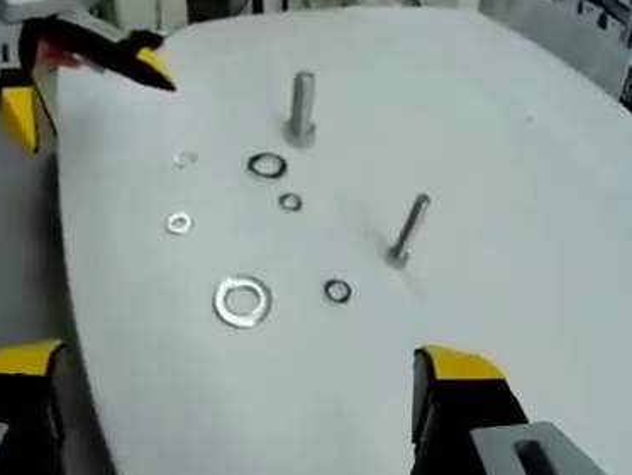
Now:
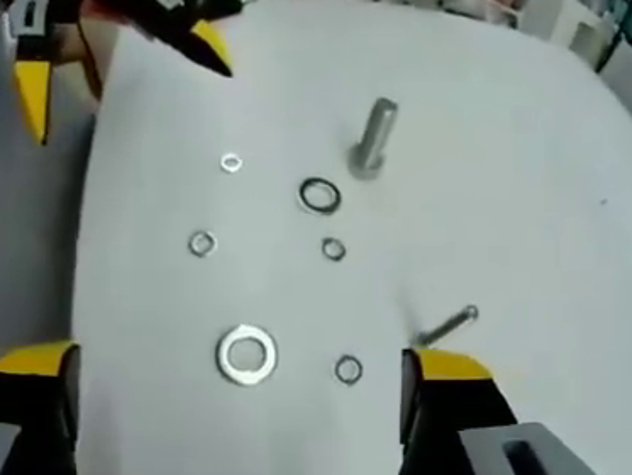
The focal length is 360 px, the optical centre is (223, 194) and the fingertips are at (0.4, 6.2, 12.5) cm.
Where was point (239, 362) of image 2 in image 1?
[237, 308]
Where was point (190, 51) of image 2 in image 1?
[137, 75]
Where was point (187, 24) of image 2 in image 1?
[132, 52]
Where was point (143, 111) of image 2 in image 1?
[99, 133]
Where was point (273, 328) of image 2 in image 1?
[261, 275]
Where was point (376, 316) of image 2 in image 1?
[346, 244]
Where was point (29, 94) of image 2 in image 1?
[19, 114]
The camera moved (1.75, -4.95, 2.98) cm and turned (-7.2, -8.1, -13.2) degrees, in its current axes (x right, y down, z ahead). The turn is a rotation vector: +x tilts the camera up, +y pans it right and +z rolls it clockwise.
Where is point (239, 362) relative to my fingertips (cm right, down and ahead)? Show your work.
Same point in image 1: (237, 308)
Lens distortion: too large to triangulate
Estimated depth ≈ 19.1 cm
Right of the camera ≈ 0.9 cm
Down from the camera ≈ 9.7 cm
Offset = (right, down, depth) - fingertips = (0.9, 9.7, 19.1) - (0.4, 6.2, 12.5) = (0.5, 3.5, 6.6) cm
Would the fingertips close on that exact spot? no
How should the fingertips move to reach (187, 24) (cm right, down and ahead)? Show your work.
Same point in image 1: (132, 52)
Lens distortion: too large to triangulate
Estimated depth ≈ 24.2 cm
Right of the camera ≈ -2.7 cm
Down from the camera ≈ -12.4 cm
Offset = (right, down, depth) - fingertips = (-2.7, -12.4, 24.2) - (0.4, 6.2, 12.5) = (-3.1, -18.6, 11.7) cm
Would the fingertips close on that exact spot? no
